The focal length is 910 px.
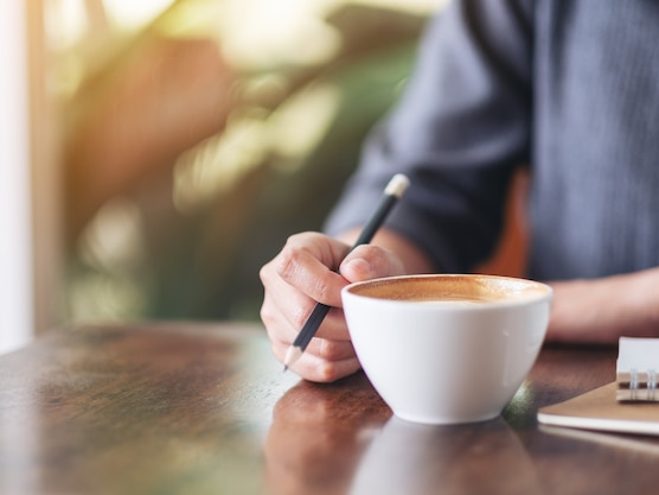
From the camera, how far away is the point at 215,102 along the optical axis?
2.24m

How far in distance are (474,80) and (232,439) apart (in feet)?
2.88

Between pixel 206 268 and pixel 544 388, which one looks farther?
pixel 206 268

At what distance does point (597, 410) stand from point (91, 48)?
192cm

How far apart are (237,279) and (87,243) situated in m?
0.41

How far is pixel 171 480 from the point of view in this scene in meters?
0.54

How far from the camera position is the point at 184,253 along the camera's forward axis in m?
2.32

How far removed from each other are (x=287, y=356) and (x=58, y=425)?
0.17 meters

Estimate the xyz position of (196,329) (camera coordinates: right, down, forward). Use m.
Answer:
(-0.16, 0.10, 1.06)

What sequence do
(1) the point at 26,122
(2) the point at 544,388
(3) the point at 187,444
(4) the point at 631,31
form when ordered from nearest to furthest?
1. (3) the point at 187,444
2. (2) the point at 544,388
3. (4) the point at 631,31
4. (1) the point at 26,122

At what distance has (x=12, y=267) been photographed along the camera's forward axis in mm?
2263

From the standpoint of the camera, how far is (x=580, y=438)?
23.8 inches

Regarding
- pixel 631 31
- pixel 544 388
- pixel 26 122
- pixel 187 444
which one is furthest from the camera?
pixel 26 122

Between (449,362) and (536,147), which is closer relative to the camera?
(449,362)

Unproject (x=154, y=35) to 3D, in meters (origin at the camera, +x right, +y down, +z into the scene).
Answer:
(-0.43, -0.53, 2.26)

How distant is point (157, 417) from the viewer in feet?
2.19

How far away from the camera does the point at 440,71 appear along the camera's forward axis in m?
1.38

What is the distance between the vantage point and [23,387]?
2.51 ft

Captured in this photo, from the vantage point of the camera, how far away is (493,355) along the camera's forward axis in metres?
0.62

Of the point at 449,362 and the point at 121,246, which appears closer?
the point at 449,362

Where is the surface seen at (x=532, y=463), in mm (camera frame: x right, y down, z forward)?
(125, 133, 560)

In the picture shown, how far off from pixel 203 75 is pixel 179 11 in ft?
0.56

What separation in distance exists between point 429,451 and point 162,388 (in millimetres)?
268
